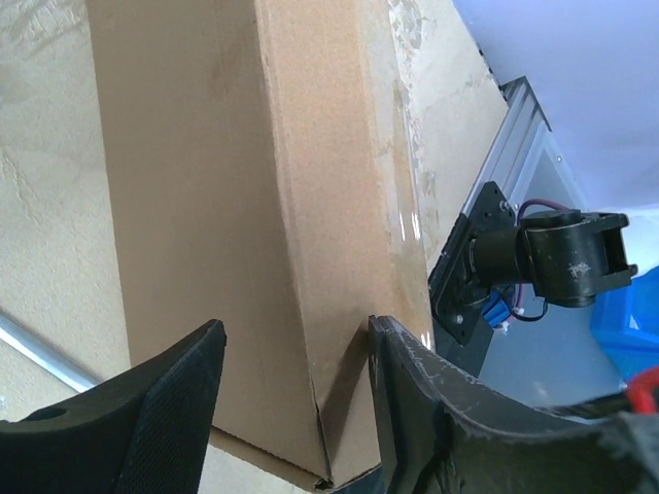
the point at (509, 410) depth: 75 millimetres.
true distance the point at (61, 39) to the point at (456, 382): 295 millimetres.
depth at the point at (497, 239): 457 millimetres.
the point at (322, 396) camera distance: 135 millimetres.
